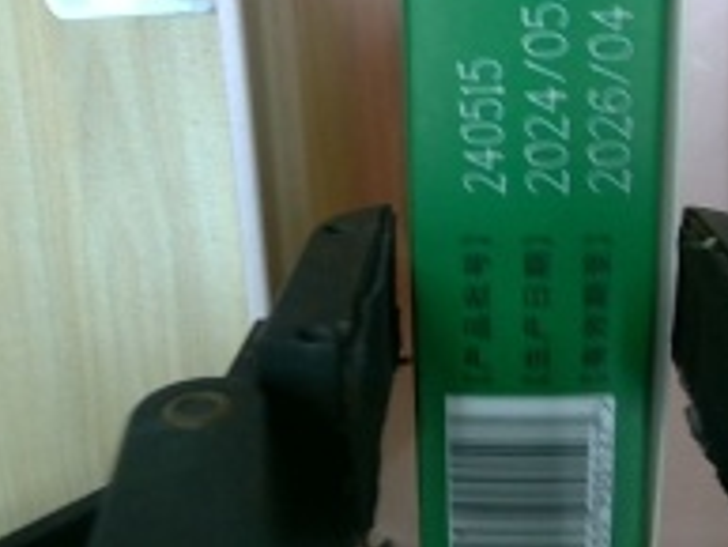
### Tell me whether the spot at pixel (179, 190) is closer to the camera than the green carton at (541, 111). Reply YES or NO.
NO

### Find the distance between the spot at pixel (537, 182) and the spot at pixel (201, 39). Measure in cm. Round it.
17

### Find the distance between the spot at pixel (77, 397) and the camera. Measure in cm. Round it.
27

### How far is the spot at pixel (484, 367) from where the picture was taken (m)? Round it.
0.08

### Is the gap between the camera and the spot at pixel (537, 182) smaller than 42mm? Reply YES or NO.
NO

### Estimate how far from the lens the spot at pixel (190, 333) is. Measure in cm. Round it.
26

